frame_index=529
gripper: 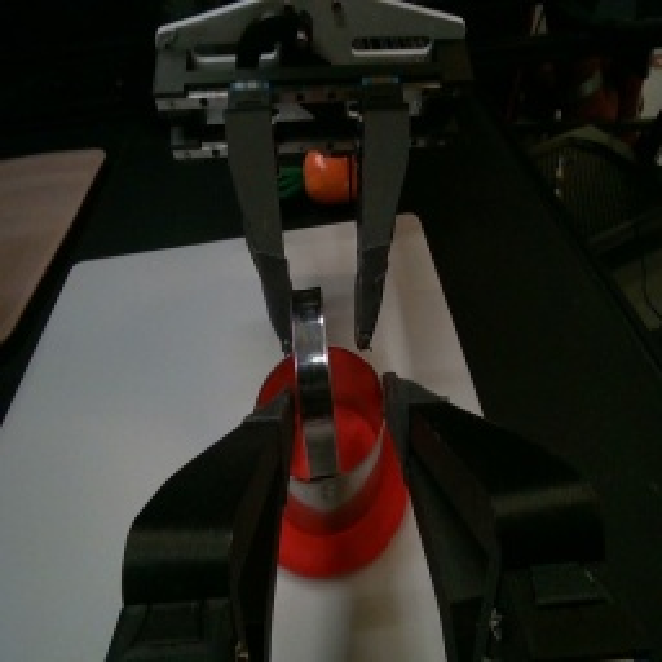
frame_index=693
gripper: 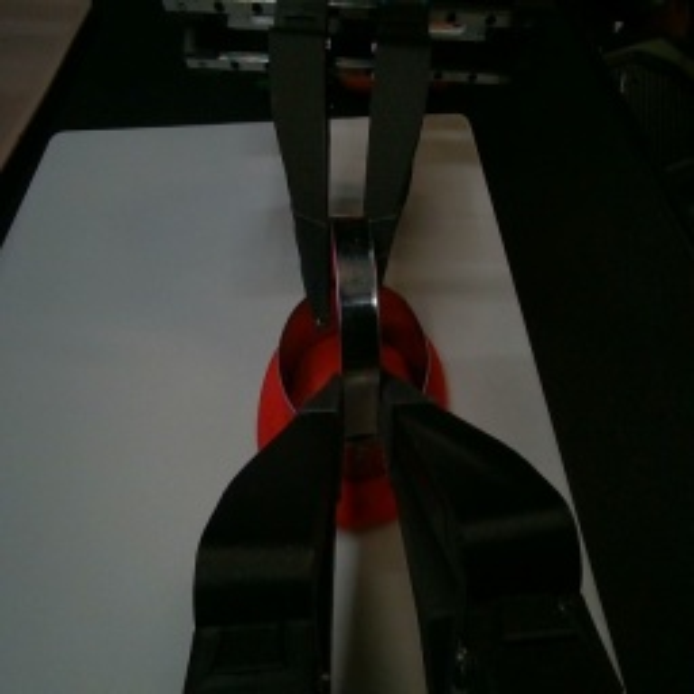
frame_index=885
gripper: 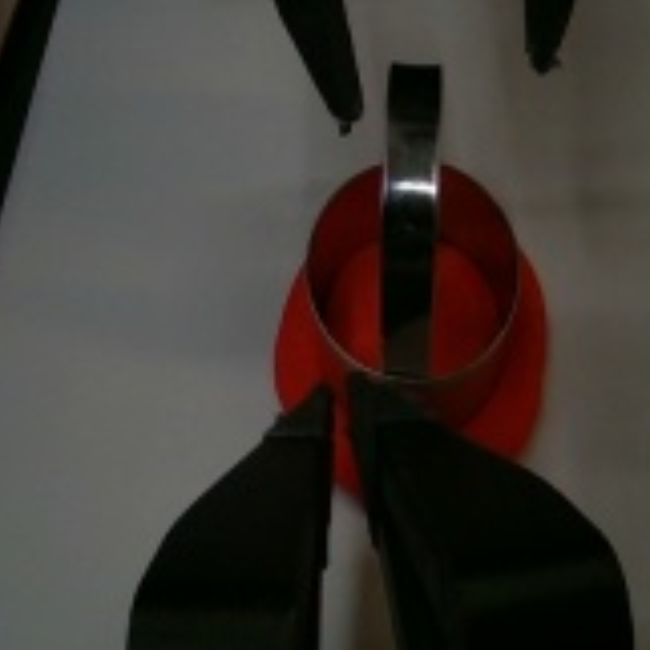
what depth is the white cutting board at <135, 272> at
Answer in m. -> Roughly 0.207 metres.
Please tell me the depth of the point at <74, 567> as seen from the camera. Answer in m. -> The point at <74, 567> sits about 0.166 metres away.
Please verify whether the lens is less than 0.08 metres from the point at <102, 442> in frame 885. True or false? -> False.
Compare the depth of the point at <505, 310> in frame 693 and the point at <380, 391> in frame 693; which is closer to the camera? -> The point at <380, 391> in frame 693 is nearer the lens.
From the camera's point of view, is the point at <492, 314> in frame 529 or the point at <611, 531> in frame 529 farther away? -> The farther one is the point at <492, 314> in frame 529.
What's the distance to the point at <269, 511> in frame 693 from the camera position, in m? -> Maybe 0.081 metres.
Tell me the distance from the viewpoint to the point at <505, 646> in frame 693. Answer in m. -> Roughly 0.067 metres.
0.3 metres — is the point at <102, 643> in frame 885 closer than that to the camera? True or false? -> True.
